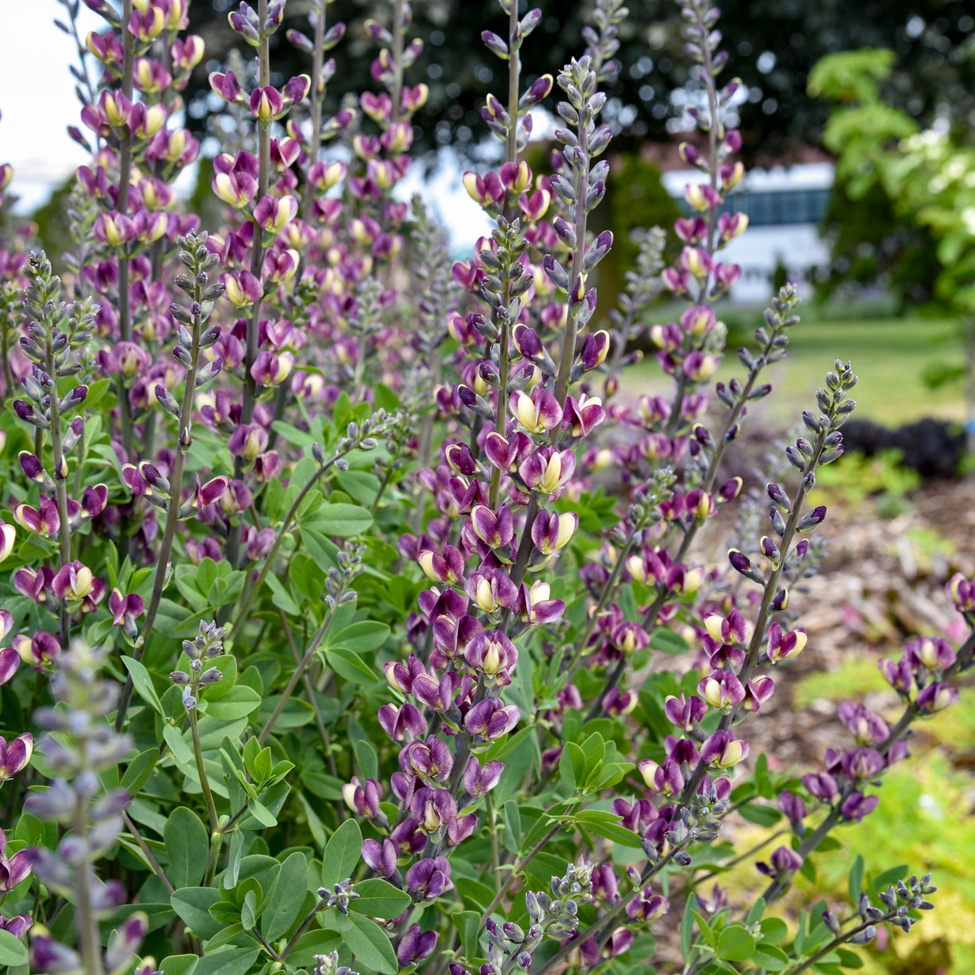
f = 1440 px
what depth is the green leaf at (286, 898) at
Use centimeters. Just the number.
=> 63.7
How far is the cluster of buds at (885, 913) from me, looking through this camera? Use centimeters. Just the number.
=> 69.9
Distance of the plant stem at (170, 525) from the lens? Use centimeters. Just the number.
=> 64.0
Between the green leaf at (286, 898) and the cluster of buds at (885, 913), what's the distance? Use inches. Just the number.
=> 11.4
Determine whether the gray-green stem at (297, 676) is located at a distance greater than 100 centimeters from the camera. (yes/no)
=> No
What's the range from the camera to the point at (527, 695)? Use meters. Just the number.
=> 0.741
